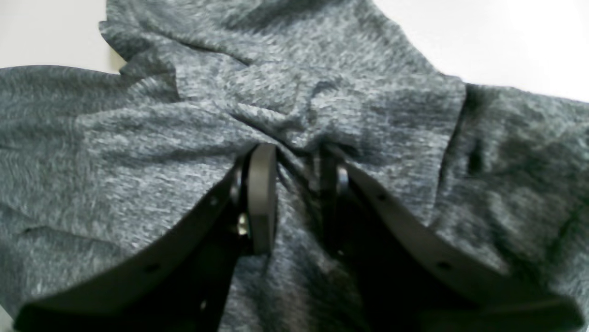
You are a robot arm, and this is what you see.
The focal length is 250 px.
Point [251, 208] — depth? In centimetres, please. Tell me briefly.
Looking through the camera, point [251, 208] is about 8.5cm away.
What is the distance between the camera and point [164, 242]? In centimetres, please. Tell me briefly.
Point [164, 242] lies at roughly 6.3cm from the camera.
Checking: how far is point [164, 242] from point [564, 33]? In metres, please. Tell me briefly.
The distance separating point [164, 242] and point [564, 33] is roughly 0.173m.
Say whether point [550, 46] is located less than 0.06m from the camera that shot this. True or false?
false
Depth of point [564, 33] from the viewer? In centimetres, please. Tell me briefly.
The distance from the camera to point [564, 33] is 10.7cm.
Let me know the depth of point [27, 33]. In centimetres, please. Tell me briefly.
The distance between the lens and point [27, 33] is 14.9cm.
